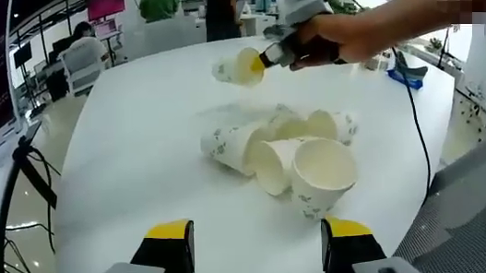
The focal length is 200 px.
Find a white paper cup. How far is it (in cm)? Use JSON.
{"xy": [233, 68], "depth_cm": 34.1}
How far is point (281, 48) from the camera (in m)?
0.283
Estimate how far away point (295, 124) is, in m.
0.289
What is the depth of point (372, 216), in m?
0.222
